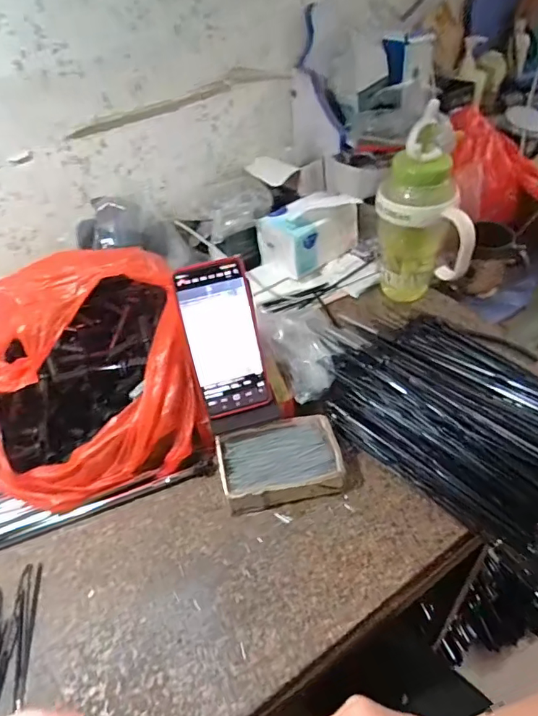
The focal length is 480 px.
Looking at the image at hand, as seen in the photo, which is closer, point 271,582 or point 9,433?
point 271,582

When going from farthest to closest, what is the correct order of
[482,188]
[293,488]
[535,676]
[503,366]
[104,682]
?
[535,676] > [482,188] > [503,366] > [293,488] > [104,682]

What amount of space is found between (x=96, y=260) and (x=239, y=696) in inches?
18.30

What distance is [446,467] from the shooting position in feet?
1.697

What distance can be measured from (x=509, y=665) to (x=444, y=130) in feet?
3.588

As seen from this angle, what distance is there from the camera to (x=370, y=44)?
0.898 meters

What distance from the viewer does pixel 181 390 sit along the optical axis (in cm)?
53.6

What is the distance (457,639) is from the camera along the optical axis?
1043 mm

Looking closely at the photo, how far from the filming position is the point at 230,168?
0.902 metres

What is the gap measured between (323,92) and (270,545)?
748mm

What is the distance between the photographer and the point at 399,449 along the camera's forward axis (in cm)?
54.7

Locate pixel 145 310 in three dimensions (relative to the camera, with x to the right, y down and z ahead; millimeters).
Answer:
(-155, -59, 604)

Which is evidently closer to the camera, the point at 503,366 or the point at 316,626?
the point at 316,626

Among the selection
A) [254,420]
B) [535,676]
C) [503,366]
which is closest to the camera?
[254,420]

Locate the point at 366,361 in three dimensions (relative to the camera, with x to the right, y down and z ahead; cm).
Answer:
(12.1, 0.5, 59.7)

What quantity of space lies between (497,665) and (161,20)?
53.38 inches

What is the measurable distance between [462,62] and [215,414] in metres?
0.967

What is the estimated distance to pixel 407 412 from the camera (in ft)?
1.814

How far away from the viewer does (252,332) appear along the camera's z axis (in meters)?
0.530

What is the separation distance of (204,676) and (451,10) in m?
1.166

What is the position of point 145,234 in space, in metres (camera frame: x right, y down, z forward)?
(-0.179, -0.179, 0.706)

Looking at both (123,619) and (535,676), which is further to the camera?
(535,676)

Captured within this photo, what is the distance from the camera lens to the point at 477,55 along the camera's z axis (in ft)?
3.467
